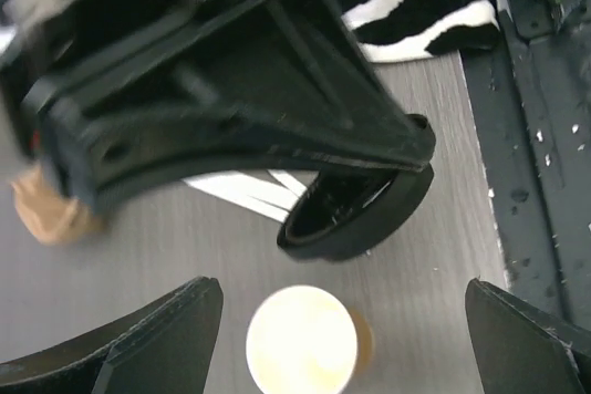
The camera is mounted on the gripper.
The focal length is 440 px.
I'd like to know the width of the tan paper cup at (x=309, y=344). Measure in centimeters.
My estimate is 8.8 centimeters.
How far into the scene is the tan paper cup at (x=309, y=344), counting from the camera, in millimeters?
Estimated at 330 millimeters.
